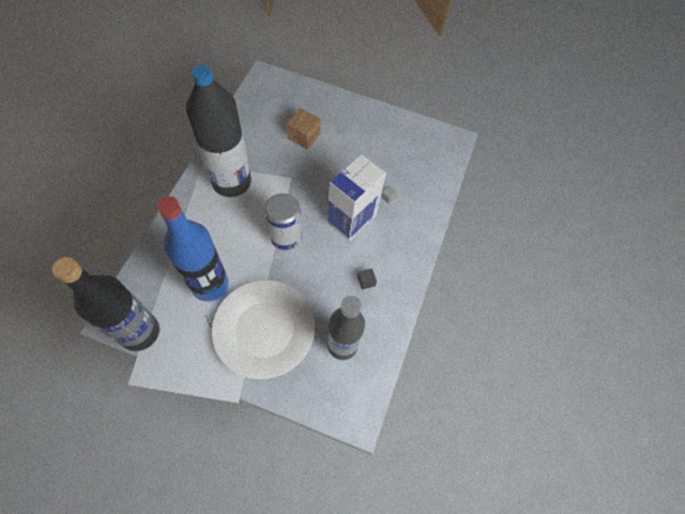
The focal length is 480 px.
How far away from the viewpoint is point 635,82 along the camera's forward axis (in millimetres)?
2257

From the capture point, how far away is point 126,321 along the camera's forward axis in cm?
77.0

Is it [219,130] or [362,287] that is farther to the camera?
[362,287]

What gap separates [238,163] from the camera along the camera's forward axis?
95.1 centimetres

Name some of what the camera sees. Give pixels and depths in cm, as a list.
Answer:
- can [284,221]: 88.5 cm
- bottle [346,329]: 75.7 cm

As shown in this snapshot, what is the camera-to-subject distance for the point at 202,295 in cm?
90.4

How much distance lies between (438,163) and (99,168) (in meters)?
1.429

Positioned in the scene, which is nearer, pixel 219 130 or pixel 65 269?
pixel 65 269

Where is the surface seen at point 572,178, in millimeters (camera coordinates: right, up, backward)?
(961, 329, -2003)

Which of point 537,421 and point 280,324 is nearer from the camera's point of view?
point 280,324

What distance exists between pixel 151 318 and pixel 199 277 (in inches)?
4.99

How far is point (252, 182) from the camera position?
105.9 cm

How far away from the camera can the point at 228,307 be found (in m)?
0.921

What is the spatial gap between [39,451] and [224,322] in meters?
1.005

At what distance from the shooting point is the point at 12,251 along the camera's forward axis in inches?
68.05

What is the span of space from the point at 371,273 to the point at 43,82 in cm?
191.4

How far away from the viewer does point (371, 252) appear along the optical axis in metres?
1.004

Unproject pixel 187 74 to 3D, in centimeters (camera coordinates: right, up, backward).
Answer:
(-68.7, 81.1, -212.7)
